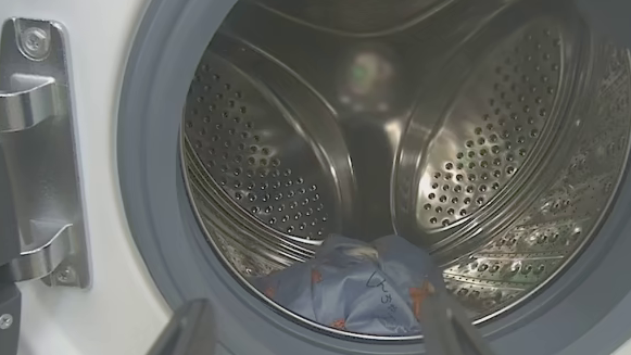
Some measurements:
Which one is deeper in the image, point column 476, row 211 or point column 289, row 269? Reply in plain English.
My answer is point column 476, row 211.
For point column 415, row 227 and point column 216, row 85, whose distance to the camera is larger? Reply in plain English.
I'd go with point column 415, row 227.
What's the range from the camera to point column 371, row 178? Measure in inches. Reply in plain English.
Point column 371, row 178 sits about 24.3 inches away.
